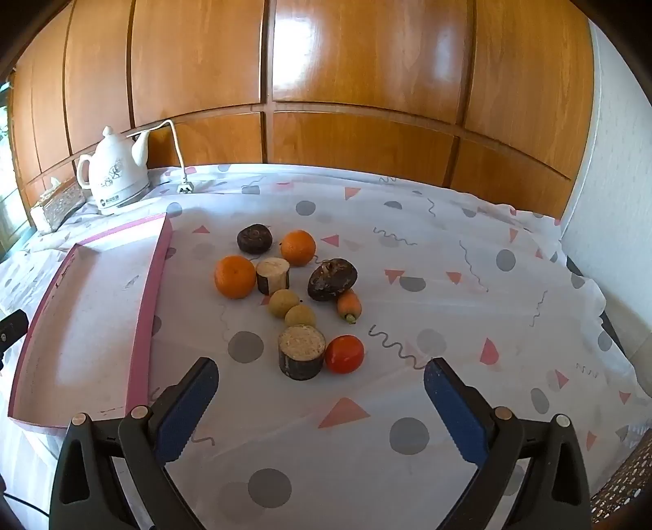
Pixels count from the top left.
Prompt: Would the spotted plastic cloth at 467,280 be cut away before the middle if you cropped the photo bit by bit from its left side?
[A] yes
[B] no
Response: B

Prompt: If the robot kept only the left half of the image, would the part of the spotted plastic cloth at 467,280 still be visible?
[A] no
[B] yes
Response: A

